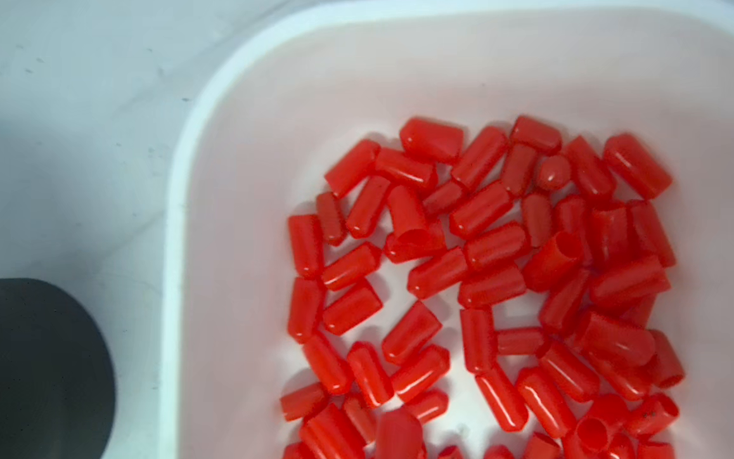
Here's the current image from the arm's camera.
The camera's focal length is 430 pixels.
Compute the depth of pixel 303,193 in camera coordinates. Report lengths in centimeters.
17.5 cm

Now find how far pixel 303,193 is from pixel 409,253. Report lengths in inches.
1.9 in

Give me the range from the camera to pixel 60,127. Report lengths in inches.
8.3 in

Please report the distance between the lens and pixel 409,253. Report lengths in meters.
0.159 m

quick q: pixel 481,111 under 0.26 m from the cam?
yes

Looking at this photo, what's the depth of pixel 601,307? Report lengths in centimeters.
14.2 cm

